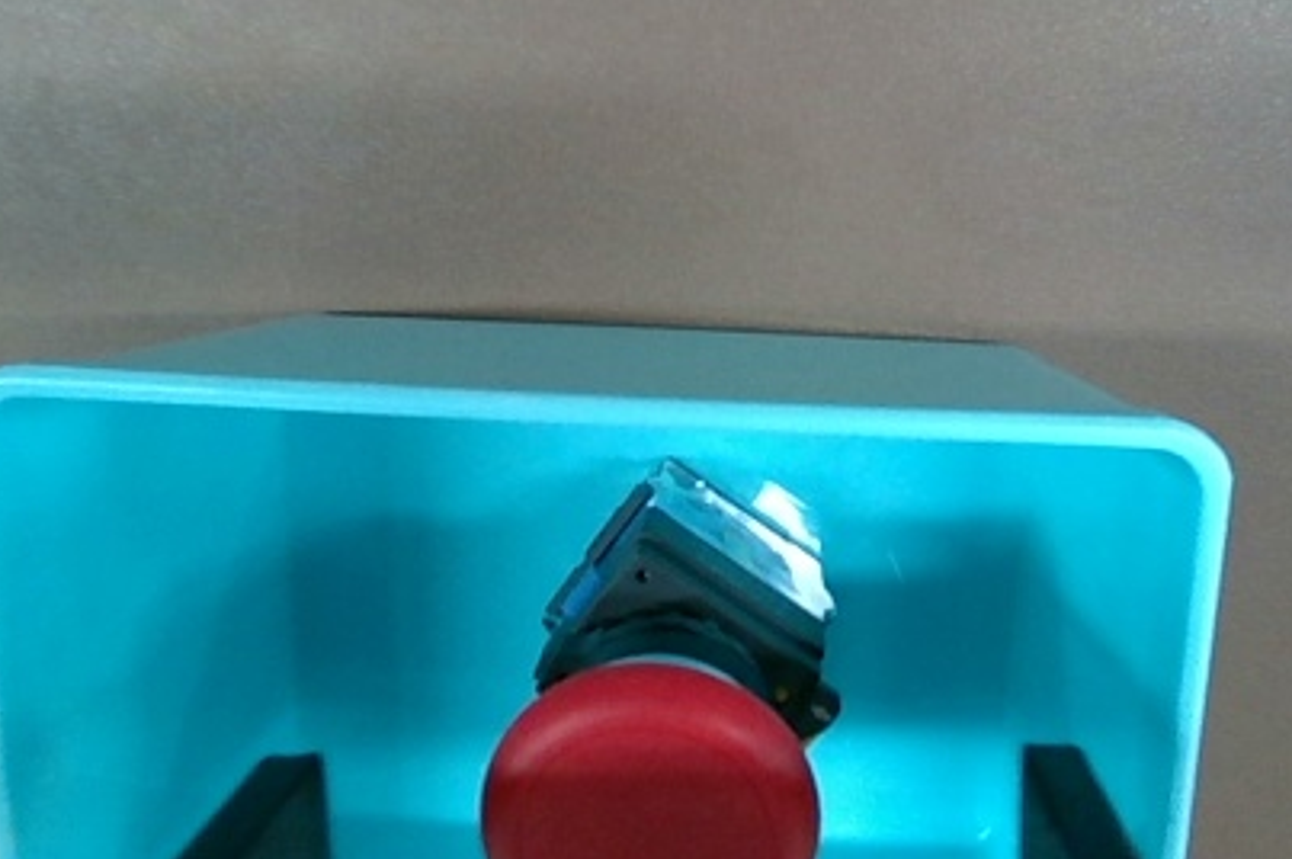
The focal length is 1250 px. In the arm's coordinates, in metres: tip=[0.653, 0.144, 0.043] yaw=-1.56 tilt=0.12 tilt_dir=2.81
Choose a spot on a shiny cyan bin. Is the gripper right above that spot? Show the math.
Shiny cyan bin: pixel (293, 533)
Where the gripper would land: (679, 784)
Offset right in the image ≈ -0.070 m
Offset up in the image ≈ 0.017 m
Image right, in the arm's axes = (cos(yaw), sin(yaw)) = (cos(-1.56), sin(-1.56)) = (0.011, -1.000)
Image up, in the arm's axes = (-sin(yaw), cos(yaw)) = (1.000, 0.011)
Move = offset right × image right + offset up × image up = -0.070 × (0.011, -1.000) + 0.017 × (1.000, 0.011) = (0.016, 0.070) m
Target = tip + move = (0.653, 0.144) + (0.016, 0.070) = (0.669, 0.214) m
Length of the move = √(0.016² + 0.070²) = 0.072 m
Lined up (within 0.02 m)? 0.072 ≥ 0.02, so no
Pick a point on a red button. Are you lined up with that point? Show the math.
Red button: pixel (652, 796)
Where the gripper would land: (679, 784)
Offset right in the image ≈ 0.000 m
Offset up in the image ≈ 0.016 m
Image right, in the arm's axes = (cos(yaw), sin(yaw)) = (cos(-1.56), sin(-1.56)) = (0.011, -1.000)
Image up, in the arm's axes = (-sin(yaw), cos(yaw)) = (1.000, 0.011)
Move = offset right × image right + offset up × image up = 0.000 × (0.011, -1.000) + 0.016 × (1.000, 0.011) = (0.016, 0.000) m
Target = tip + move = (0.653, 0.144) + (0.016, 0.000) = (0.669, 0.144) m
Length of the move = √(0.016² + 0.000²) = 0.016 m
Lined up (within 0.02 m)? 0.016 < 0.02, so yes
